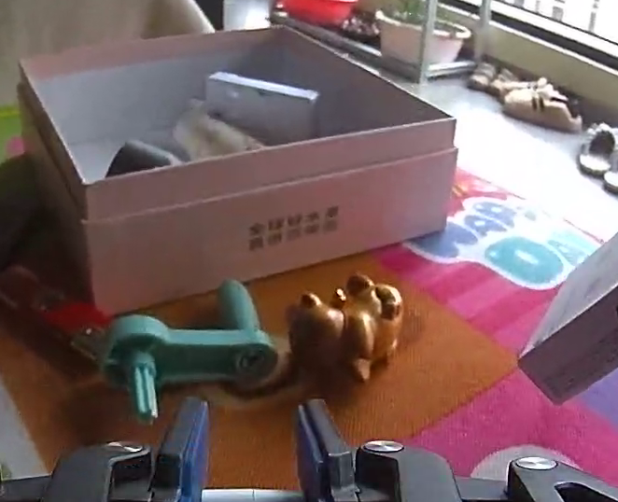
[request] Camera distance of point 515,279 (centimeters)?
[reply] 35.7 cm.
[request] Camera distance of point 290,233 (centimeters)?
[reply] 33.6 cm.
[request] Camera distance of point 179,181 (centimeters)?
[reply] 29.2 cm.
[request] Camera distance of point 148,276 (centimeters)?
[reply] 30.8 cm.
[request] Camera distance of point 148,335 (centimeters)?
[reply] 25.8 cm.
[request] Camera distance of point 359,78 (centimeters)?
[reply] 42.5 cm.
